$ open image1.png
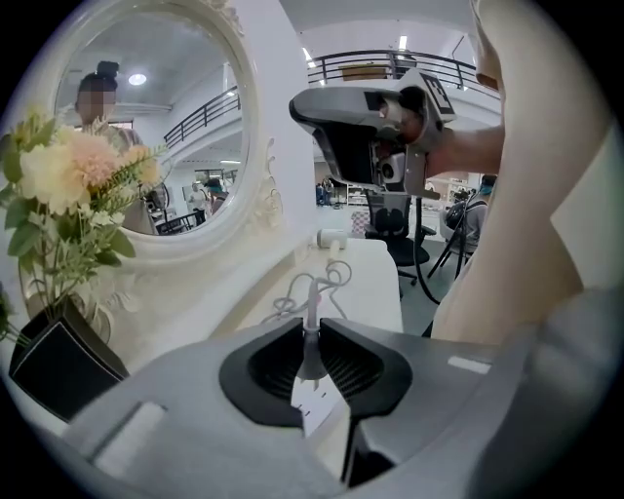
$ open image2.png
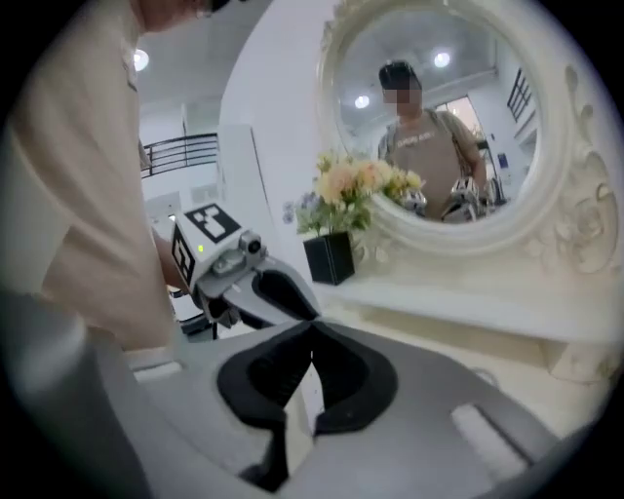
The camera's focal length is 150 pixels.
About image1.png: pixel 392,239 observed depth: 63.4 inches
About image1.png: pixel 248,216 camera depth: 16.2 inches
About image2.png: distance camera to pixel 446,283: 8.6 inches
